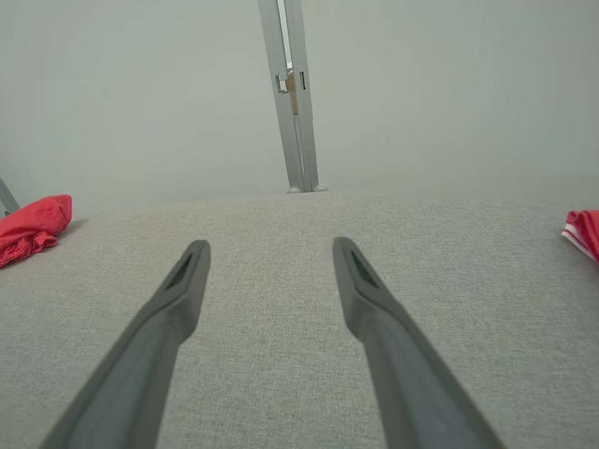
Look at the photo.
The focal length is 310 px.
Of the point at (342, 157) and the point at (290, 231), the camera is closer to the point at (290, 231).
The camera's distance to the point at (2, 82) comes out to 28.2 inches.
Between the point at (553, 356) and the point at (523, 85), the one that comes first in depth is the point at (553, 356).
The camera is separated from the point at (268, 106) by 27.3 inches.
Judging by eye, the point at (457, 365) is 8.6 inches from the camera.
